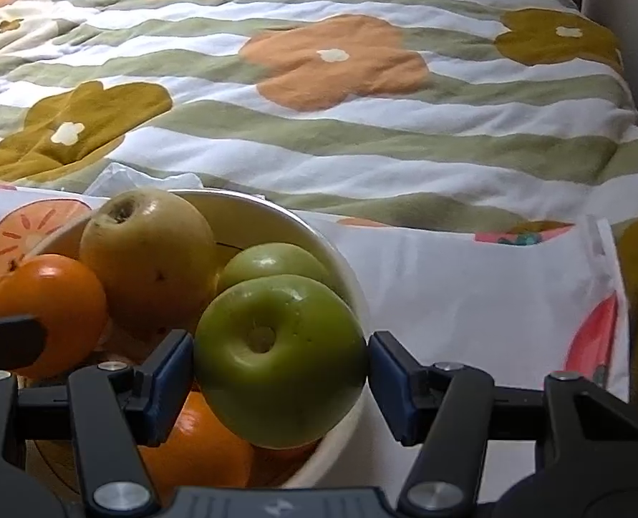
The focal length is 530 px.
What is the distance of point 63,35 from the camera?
0.91 metres

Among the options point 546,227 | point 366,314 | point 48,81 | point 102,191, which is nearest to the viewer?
point 366,314

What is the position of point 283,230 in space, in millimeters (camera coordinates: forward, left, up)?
(284, 19, 16)

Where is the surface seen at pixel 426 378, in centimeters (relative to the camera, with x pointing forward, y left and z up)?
(10.6, -2.2, -2.4)

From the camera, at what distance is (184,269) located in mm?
248

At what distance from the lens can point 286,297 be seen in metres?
0.13

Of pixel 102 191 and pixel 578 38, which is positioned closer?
pixel 102 191

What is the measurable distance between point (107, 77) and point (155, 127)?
195mm

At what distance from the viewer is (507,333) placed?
273mm

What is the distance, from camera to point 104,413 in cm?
7.9

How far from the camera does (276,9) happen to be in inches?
34.83

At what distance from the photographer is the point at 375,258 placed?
1.022 ft

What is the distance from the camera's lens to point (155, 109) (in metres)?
0.71

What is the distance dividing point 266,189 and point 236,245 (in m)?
0.32

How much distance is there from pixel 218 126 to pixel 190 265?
0.47 m

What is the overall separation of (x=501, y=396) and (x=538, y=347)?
0.19m

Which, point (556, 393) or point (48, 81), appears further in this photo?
point (48, 81)

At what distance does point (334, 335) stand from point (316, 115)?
1.975ft

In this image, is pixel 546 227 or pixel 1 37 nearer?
pixel 546 227

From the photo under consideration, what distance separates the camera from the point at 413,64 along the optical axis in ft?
2.50

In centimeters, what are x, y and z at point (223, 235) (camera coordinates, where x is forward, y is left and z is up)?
(30.0, 5.4, 1.3)

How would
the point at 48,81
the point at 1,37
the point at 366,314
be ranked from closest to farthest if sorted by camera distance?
the point at 366,314 → the point at 48,81 → the point at 1,37

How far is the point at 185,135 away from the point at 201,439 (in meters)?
0.54
